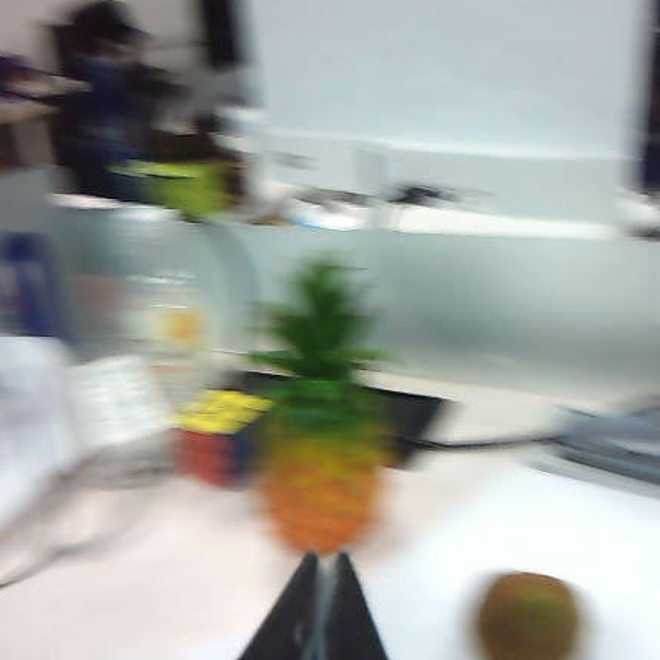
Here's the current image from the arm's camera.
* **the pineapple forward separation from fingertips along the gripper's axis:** 279 mm
